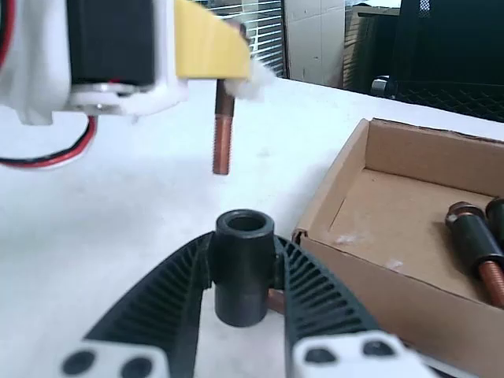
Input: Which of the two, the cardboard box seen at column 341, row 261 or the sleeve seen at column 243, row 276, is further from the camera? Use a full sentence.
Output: Of the pair the cardboard box seen at column 341, row 261 and the sleeve seen at column 243, row 276, the one farther out is the cardboard box.
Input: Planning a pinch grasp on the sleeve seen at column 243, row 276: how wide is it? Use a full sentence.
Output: In reality, the sleeve seen at column 243, row 276 is 0.9 in wide.
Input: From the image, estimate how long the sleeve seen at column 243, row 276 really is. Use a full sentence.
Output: The object referred to as the sleeve seen at column 243, row 276 is roughly 1.6 in long.
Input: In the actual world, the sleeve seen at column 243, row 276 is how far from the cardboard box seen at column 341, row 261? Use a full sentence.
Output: Measured in 3D, the distance from the sleeve seen at column 243, row 276 to the cardboard box seen at column 341, row 261 is 2.0 in.
